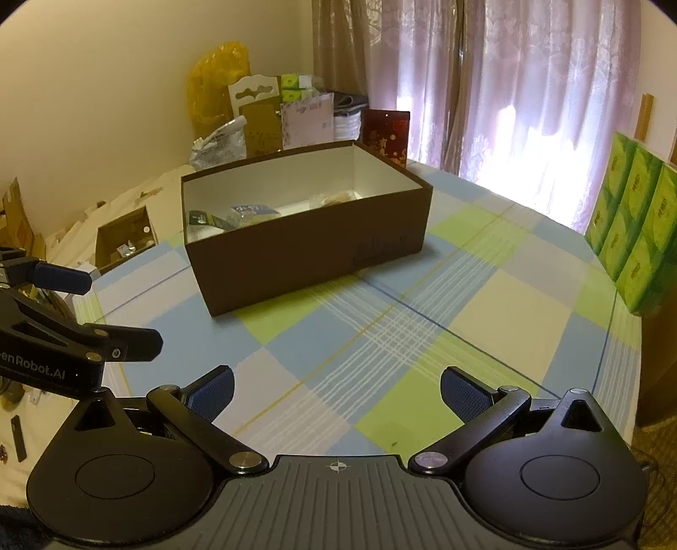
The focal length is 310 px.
Tell me the distance from the viewpoint to the point at (381, 78). Answer in meters.
1.501
From the camera, how far is the point at (173, 86) (meters)?
1.302
Between the point at (284, 210) and the point at (396, 367), which is at greater depth?
point at (284, 210)
